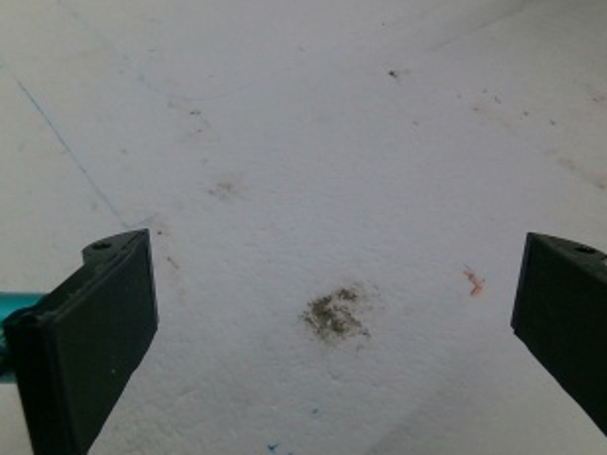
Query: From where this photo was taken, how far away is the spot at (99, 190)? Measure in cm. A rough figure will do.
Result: about 18 centimeters
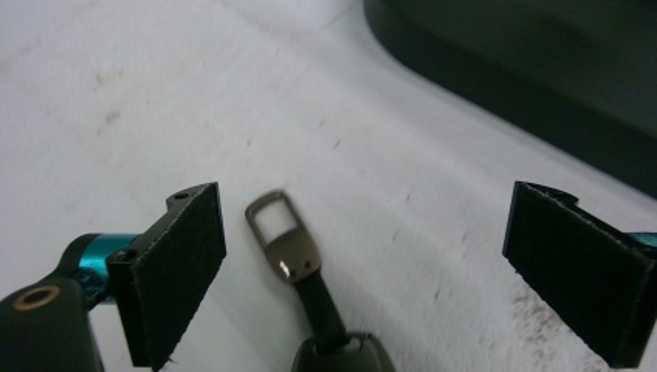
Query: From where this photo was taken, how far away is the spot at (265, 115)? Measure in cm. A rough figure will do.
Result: about 18 centimeters
